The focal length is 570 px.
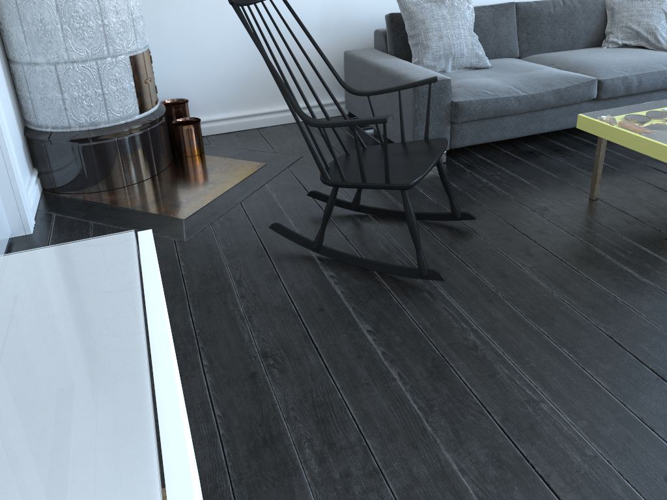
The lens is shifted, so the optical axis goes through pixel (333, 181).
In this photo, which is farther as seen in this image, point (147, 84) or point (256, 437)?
point (147, 84)

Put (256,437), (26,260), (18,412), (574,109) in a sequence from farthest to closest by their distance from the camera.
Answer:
(26,260)
(18,412)
(574,109)
(256,437)

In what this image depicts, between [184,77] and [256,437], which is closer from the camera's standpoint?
[256,437]

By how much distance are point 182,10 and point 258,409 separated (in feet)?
8.67

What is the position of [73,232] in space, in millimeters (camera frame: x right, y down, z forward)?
(-1182, 230, 2613)

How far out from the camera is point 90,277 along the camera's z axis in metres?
9.47

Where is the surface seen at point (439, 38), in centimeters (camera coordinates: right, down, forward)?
(63, -85, 340)

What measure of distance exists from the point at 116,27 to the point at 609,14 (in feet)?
10.8

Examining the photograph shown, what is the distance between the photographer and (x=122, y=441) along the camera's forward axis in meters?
8.56

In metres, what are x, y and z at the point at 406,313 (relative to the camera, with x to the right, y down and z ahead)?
(0.25, 0.45, 1.95)

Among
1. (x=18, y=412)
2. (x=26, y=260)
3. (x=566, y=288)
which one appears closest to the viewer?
(x=566, y=288)

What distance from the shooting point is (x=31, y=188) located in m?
2.82

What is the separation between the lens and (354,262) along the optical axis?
7.34 feet

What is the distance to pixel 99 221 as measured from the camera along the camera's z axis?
270 centimetres

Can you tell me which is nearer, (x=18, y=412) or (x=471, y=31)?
(x=471, y=31)

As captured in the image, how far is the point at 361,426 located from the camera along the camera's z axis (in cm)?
151

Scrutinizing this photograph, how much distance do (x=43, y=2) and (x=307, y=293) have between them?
72.5 inches

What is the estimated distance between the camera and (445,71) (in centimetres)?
347

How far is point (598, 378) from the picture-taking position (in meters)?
1.63

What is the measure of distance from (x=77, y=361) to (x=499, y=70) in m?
8.17

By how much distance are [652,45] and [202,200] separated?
319 centimetres

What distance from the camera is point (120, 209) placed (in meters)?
2.81

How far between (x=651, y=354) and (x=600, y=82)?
203 cm
